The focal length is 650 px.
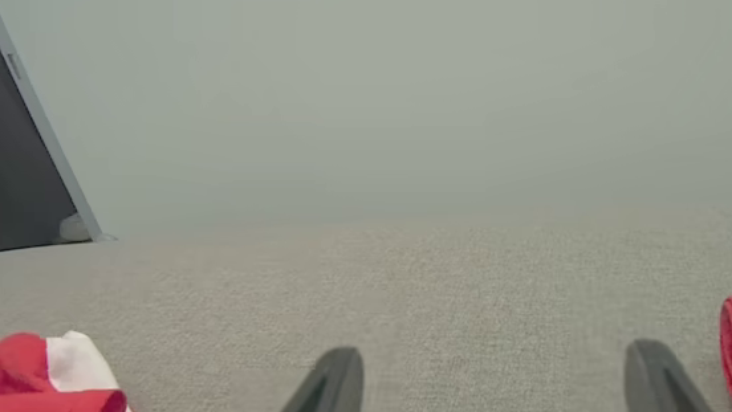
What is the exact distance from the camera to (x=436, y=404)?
10.79 inches

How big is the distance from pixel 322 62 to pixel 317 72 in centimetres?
1.4

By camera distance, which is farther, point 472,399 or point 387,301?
point 387,301

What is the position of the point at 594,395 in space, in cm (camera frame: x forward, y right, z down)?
(25.5, 9.4, 7.9)

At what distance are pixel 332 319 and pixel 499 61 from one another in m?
0.469

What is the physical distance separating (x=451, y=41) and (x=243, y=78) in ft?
0.880

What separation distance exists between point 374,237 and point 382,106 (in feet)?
1.218

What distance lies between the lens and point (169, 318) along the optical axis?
1.358 feet

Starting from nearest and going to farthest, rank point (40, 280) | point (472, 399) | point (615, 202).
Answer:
point (472, 399) < point (40, 280) < point (615, 202)

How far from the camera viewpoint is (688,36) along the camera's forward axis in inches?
25.97

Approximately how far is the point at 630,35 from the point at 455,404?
54.3 centimetres

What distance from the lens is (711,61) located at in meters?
0.661

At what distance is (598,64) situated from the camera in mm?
705

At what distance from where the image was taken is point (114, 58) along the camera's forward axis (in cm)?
92.5

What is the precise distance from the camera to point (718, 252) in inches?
13.70

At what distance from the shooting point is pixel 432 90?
786 millimetres

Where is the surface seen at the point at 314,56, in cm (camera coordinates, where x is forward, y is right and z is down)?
(82.4, -5.7, -17.1)

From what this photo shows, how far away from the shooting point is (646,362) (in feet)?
0.299

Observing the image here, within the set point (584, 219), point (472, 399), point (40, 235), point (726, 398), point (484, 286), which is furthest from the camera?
point (40, 235)

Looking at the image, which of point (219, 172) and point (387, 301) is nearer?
point (387, 301)

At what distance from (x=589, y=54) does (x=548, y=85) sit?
0.055 meters

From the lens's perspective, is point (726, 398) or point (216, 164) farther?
point (216, 164)

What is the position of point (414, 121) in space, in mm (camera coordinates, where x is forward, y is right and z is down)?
(810, 58, -99)
